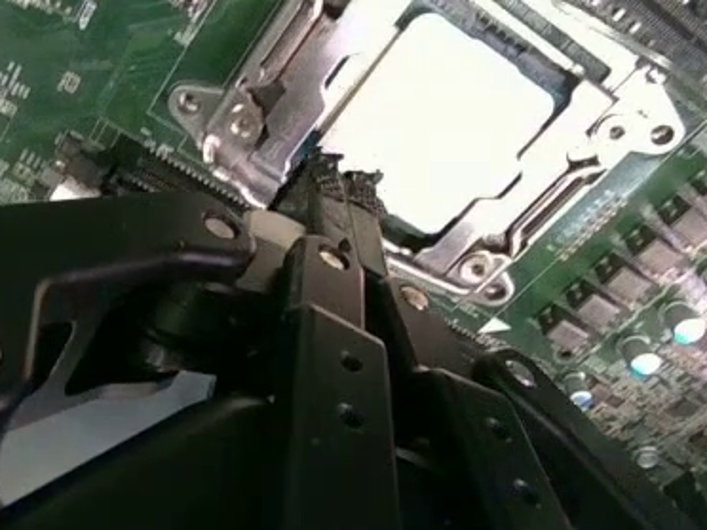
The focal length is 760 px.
Which object lies further away from the lens, the surface at <445, 50> or the surface at <616, 297>?
surface at <616, 297>
Which object lies further away from the lens, the surface at <132, 378> or the surface at <154, 185>?
surface at <154, 185>
what depth is the surface at <8, 120> at
Report lengths in millimetres. Just the number.
172
What's the distance to the surface at <135, 113> from the camera position? Report lengths in millimetres. Just the number.
172
